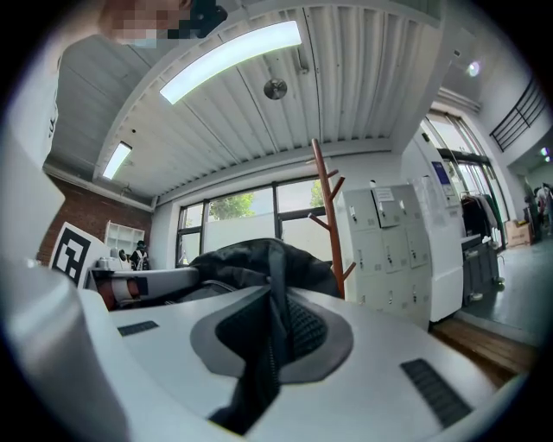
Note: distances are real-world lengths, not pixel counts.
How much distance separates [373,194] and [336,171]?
1.030 meters

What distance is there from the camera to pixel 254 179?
2.328 meters

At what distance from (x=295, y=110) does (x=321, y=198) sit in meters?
1.426

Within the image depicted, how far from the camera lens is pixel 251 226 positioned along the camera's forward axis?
7.820ft

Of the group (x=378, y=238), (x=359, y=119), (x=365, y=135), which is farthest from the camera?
(x=365, y=135)

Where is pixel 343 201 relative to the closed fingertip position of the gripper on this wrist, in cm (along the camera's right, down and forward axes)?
(71.7, -26.9, 121.8)

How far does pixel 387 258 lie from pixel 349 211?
2.036 feet

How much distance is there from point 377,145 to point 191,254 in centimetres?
438.3

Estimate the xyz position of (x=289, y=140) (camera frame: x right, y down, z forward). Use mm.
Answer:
(170, -1288, 1866)

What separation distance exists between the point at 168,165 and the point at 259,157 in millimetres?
1841

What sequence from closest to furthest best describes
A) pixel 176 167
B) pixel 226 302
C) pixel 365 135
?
pixel 226 302 < pixel 365 135 < pixel 176 167

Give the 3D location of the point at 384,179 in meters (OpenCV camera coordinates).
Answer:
(1.682, -0.654, 1.667)

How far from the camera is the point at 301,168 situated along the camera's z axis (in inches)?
83.26

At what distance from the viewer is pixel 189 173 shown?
2362 mm

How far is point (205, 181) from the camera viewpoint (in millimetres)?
2461

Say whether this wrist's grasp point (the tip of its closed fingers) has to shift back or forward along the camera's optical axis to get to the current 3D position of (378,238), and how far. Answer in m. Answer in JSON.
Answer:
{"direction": "forward", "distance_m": 0.999}

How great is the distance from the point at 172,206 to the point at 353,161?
4119 mm

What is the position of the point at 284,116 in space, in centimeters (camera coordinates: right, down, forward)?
(8.6, -139.4, 146.2)

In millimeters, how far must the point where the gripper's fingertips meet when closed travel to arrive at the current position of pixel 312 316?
48

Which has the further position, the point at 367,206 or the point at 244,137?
the point at 244,137

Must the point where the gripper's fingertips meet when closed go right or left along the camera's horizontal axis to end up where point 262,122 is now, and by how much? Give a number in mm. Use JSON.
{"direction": "left", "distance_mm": 212}

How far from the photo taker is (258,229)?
2.329 meters

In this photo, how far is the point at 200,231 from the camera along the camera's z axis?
8.643 ft

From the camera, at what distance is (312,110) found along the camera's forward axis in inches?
53.76

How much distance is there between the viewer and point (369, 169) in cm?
176.9

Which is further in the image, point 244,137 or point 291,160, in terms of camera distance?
point 291,160

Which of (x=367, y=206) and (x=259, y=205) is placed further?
(x=259, y=205)
